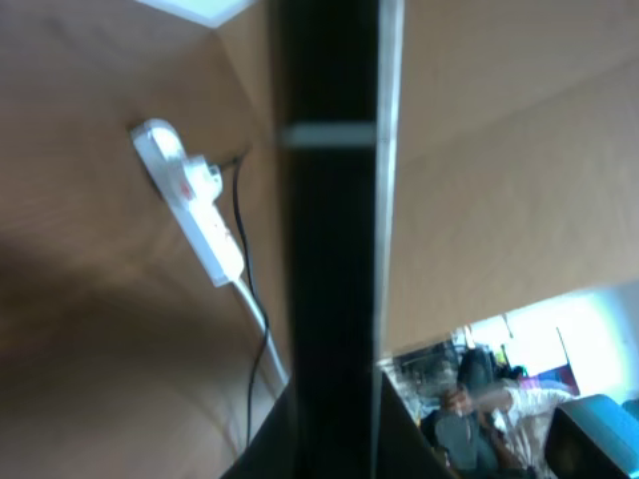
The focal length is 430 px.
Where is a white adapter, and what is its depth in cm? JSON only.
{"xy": [188, 180], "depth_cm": 49.7}
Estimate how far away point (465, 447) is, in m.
1.62
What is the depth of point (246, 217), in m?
0.70
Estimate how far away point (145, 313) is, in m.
0.43
